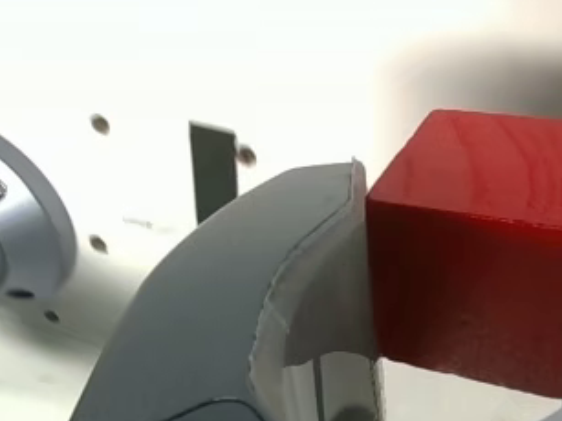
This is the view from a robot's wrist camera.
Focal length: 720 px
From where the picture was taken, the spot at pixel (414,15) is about 23.0cm away.
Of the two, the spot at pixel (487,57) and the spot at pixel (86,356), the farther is the spot at pixel (86,356).
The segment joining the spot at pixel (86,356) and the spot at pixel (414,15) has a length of 26.8cm.
